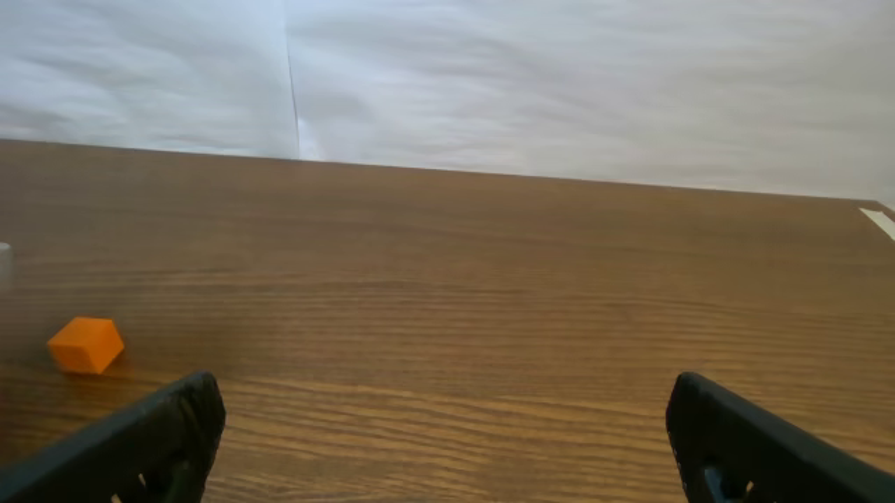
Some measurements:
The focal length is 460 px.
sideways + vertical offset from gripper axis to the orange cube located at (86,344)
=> left by 9.5 inches, down by 4.7 inches
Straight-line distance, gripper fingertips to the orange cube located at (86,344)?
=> 12.3 inches
